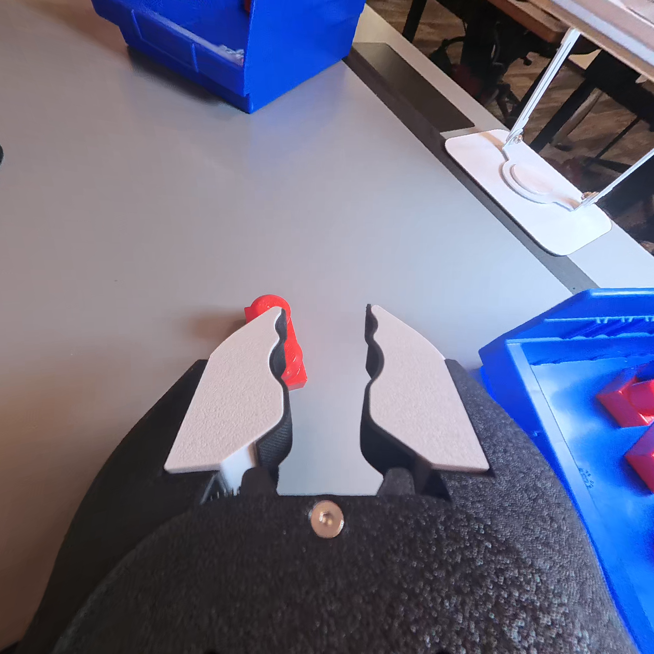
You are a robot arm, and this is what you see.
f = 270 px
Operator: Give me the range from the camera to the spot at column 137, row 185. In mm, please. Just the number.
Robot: 251
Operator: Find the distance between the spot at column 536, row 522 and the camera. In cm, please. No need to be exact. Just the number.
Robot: 5
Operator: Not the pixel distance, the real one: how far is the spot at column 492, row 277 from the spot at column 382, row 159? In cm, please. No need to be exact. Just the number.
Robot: 20
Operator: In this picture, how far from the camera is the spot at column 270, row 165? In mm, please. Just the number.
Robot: 300
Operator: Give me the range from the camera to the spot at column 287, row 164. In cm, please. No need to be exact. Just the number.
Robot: 31
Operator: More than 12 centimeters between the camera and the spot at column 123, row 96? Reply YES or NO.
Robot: YES
